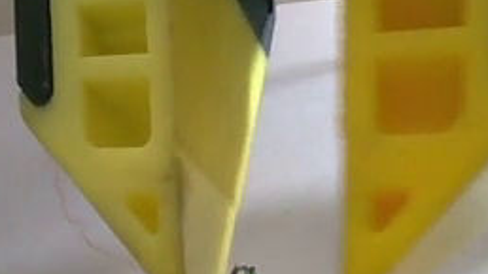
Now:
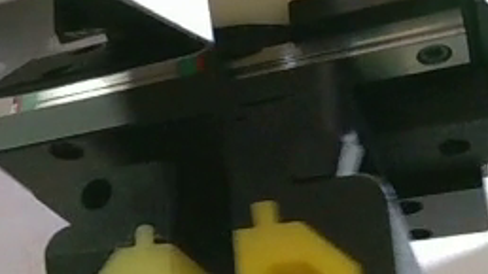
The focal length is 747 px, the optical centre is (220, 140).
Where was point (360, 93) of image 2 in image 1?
moved
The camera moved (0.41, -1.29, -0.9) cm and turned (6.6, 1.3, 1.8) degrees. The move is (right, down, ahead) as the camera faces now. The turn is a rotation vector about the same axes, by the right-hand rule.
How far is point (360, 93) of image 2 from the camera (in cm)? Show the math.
Same point in image 1: it moved, so can't triangulate
Estimated depth ~ 13.8 cm
